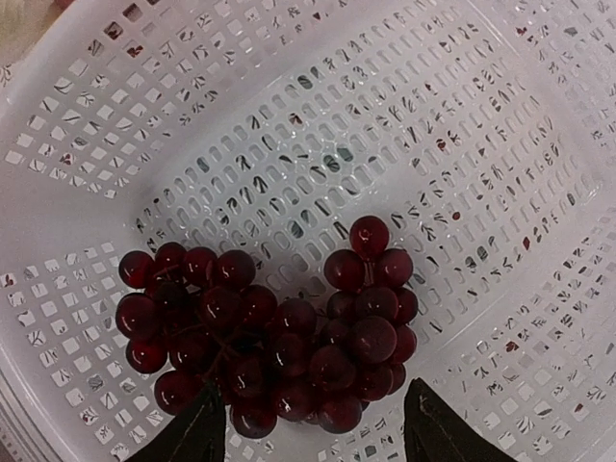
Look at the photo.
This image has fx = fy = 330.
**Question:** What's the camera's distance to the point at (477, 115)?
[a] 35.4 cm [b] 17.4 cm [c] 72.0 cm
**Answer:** [b] 17.4 cm

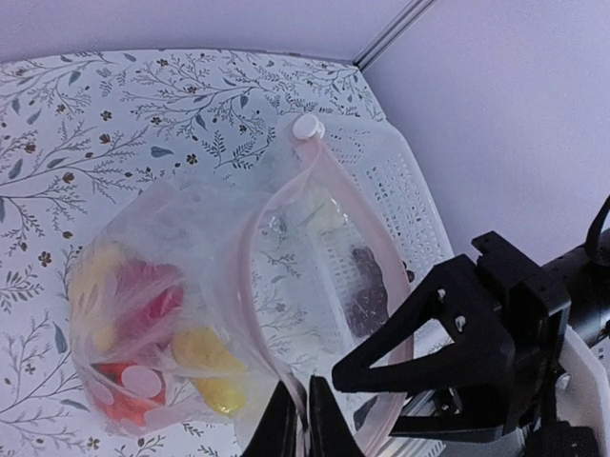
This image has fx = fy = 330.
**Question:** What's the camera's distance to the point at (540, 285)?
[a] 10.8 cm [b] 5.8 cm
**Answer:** [a] 10.8 cm

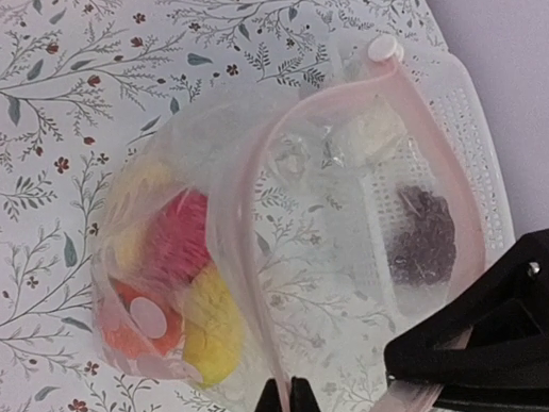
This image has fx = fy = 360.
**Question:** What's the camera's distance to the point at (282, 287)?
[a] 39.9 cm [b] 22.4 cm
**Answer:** [a] 39.9 cm

